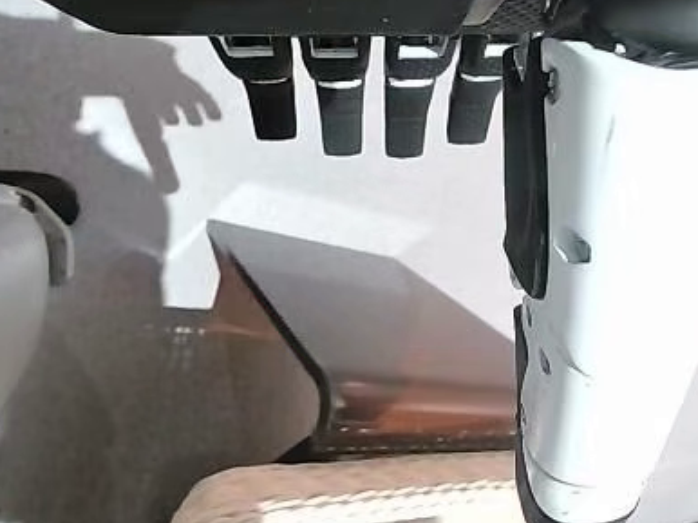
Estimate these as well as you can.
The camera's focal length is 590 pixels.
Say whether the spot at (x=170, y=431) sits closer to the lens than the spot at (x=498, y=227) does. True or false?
True.
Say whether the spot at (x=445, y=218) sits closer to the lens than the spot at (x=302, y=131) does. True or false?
False.
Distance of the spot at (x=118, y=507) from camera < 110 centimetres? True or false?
True.
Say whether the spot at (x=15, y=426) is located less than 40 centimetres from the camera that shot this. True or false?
False.
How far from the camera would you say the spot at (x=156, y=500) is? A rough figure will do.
70 centimetres.
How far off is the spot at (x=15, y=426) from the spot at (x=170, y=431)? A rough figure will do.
15 centimetres.
